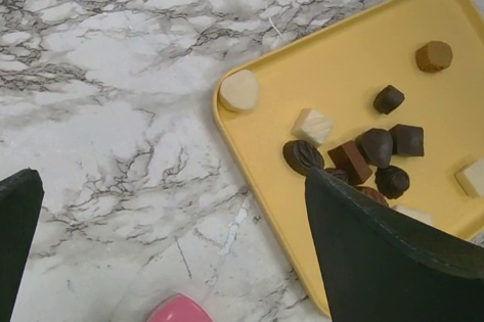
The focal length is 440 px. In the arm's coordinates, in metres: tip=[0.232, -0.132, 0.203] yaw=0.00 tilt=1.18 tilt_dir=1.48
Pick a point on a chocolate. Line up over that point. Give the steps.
Chocolate: at (347, 157)
Going straight down, the gripper lands at: (123, 222)
Error right in the picture ≈ 0.176 m
Error up in the picture ≈ 0.052 m
Picture right, in the arm's axes = (cos(yaw), sin(yaw)) = (cos(0.00), sin(0.00)) = (1.000, 0.000)
Picture up, in the arm's axes = (-sin(yaw), cos(yaw)) = (0.000, 1.000)
Move = error right × picture right + error up × picture up = 0.176 × (1.000, 0.000) + 0.052 × (0.000, 1.000) = (0.176, 0.052) m
Target = tip + move = (0.232, -0.132) + (0.176, 0.052) = (0.408, -0.080) m
Distance to move = √(0.176² + 0.052²) = 0.184 m
Lined up already (within 0.02 m)? 0.184 ≥ 0.02, so no
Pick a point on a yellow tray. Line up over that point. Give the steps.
Yellow tray: at (471, 104)
Going straight down, the gripper lands at: (123, 222)
Error right in the picture ≈ 0.327 m
Error up in the picture ≈ 0.115 m
Picture right, in the arm's axes = (cos(yaw), sin(yaw)) = (cos(0.00), sin(0.00)) = (1.000, 0.000)
Picture up, in the arm's axes = (-sin(yaw), cos(yaw)) = (0.000, 1.000)
Move = error right × picture right + error up × picture up = 0.327 × (1.000, 0.000) + 0.115 × (0.000, 1.000) = (0.327, 0.115) m
Target = tip + move = (0.232, -0.132) + (0.327, 0.115) = (0.559, -0.017) m
Distance to move = √(0.327² + 0.115²) = 0.347 m
Lined up already (within 0.02 m)? 0.347 ≥ 0.02, so no
